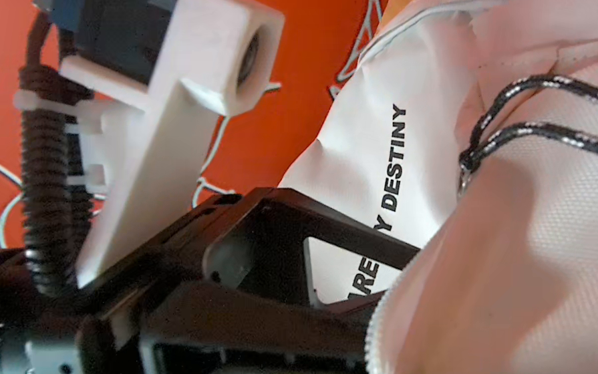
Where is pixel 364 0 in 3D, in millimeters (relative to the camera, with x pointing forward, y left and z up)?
(502, -78, 202)

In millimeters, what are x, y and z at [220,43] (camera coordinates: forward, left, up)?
(120, 19, 35)

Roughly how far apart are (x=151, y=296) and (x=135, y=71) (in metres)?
0.057

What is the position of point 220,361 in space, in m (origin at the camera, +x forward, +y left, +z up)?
(0.116, 0.017, -0.039)

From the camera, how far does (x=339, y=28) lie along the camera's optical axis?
1.704ft

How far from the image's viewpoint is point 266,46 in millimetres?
129

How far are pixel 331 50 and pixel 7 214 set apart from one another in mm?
407

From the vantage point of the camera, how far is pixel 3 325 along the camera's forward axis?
0.531 feet

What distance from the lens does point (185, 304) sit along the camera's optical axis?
0.122m

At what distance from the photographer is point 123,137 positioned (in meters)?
0.134

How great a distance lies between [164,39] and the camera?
0.403ft

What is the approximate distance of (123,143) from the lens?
0.134 meters

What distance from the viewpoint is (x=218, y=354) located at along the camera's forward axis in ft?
0.384

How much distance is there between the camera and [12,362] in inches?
6.20
